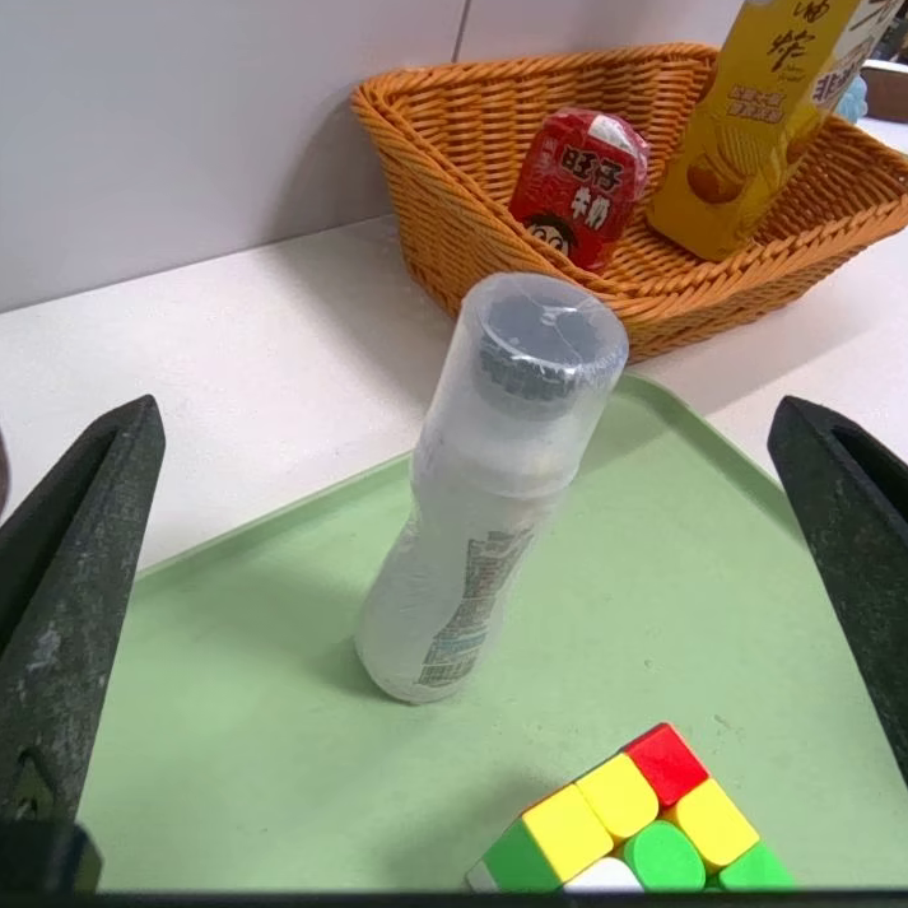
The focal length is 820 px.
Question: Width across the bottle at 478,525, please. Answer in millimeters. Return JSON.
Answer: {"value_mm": 37}

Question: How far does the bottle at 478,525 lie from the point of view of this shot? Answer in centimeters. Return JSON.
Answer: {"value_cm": 20.4}

